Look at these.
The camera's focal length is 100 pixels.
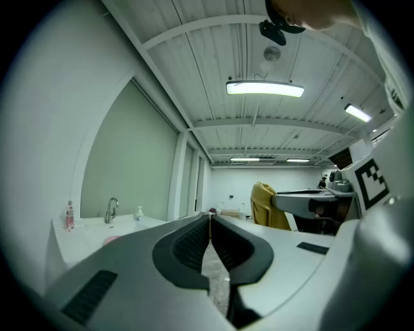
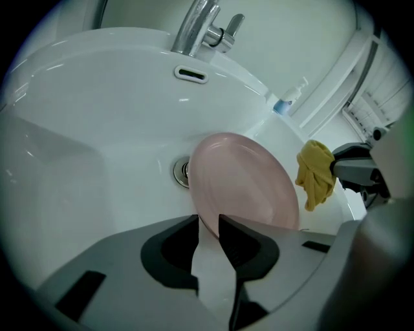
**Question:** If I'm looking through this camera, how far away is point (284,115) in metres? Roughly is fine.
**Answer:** about 0.3 m

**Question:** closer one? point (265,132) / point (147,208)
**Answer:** point (147,208)

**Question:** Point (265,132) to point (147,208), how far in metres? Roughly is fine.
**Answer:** about 0.4 m

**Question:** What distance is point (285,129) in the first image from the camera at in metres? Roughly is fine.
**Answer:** about 2.3 m

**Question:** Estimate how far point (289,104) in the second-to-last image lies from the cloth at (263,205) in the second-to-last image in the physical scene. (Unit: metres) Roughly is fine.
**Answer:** about 2.5 m

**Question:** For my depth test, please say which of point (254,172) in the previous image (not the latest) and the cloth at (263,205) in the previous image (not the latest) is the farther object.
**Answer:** point (254,172) in the previous image (not the latest)

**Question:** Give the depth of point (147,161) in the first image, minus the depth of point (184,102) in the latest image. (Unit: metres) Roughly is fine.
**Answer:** 1.3 m

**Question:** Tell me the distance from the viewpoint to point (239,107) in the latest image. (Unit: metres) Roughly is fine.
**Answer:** about 0.2 m

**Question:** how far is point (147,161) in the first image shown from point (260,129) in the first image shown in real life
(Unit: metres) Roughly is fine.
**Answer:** about 2.9 m

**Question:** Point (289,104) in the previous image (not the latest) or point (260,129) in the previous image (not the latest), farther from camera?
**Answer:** point (260,129) in the previous image (not the latest)

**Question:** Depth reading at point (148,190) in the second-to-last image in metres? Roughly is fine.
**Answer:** about 1.4 m

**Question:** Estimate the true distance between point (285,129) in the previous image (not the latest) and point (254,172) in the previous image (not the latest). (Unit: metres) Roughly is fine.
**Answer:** about 2.7 m

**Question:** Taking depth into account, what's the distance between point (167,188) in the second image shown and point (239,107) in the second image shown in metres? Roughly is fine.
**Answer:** about 0.2 m

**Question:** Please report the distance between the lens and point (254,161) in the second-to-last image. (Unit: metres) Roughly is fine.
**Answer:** about 4.4 m

